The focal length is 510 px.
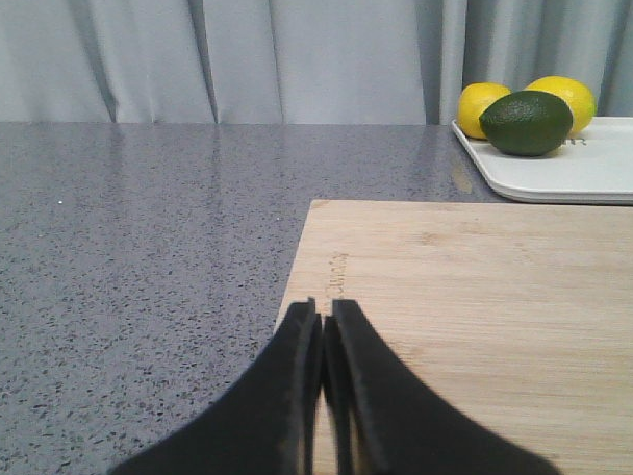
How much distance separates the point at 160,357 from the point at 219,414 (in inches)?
7.45

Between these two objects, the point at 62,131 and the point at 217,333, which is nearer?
the point at 217,333

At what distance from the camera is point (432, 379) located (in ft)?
0.68

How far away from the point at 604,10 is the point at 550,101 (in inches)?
8.86

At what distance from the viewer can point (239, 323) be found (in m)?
0.27

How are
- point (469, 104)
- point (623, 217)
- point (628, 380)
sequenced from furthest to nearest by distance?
1. point (469, 104)
2. point (623, 217)
3. point (628, 380)

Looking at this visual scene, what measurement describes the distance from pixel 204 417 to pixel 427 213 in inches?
11.95

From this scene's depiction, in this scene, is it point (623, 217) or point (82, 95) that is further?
point (82, 95)

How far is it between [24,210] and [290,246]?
231mm

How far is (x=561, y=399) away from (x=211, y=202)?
1.011 ft

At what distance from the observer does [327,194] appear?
443mm

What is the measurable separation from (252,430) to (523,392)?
0.531 ft

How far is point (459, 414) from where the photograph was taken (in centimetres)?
7.3

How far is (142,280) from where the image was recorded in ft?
1.03

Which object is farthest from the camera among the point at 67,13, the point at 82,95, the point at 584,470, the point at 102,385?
the point at 82,95

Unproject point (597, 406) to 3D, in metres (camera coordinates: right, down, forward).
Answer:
(0.104, 0.062, 0.192)

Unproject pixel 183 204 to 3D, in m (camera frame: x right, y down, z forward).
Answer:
(-0.111, -0.028, 0.428)

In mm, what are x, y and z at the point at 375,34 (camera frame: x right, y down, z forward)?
(73, -251, 625)

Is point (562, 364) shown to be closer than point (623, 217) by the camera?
Yes

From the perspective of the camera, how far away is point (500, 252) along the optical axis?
0.30 m

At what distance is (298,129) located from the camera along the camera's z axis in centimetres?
65.6

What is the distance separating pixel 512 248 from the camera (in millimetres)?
309

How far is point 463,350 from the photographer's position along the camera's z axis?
223mm
